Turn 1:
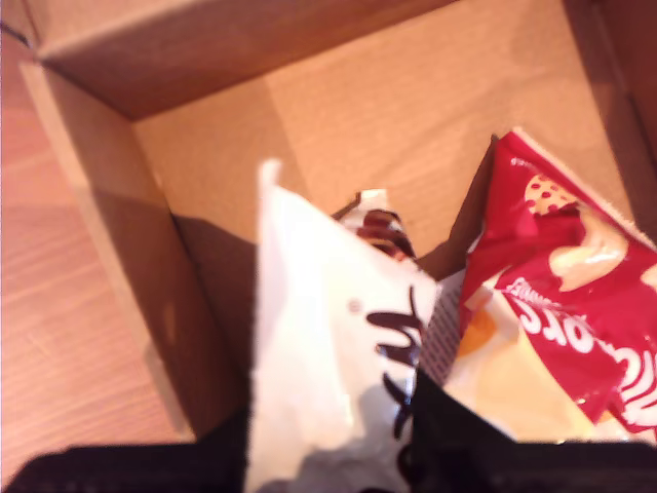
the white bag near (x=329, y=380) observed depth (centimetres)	7
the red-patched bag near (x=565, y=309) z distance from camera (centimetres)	15
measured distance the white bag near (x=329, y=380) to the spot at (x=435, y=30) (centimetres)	16
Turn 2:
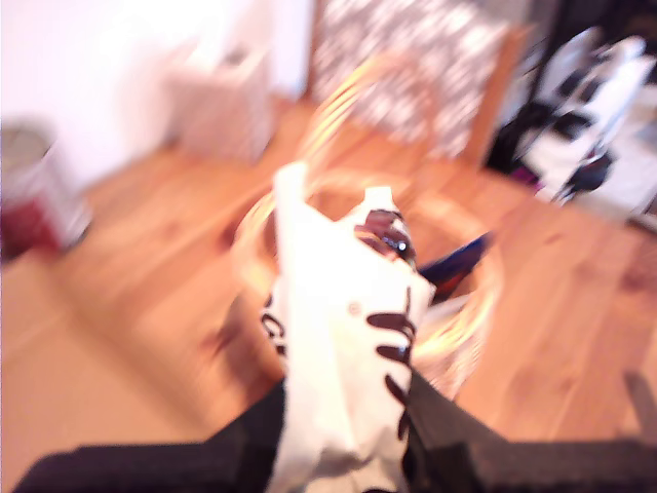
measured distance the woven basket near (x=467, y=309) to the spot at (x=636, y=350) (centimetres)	24
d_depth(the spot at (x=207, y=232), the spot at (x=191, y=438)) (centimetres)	24
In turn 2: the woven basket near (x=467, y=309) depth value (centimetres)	32
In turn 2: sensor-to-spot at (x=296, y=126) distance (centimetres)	75
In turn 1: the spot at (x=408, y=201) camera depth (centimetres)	19
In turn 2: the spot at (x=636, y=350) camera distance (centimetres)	44
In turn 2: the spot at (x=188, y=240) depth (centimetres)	54
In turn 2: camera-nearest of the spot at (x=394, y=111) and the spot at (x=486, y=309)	spot at (x=486, y=309)
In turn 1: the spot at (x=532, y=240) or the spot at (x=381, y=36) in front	spot at (x=532, y=240)
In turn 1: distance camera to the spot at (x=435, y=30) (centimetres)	19
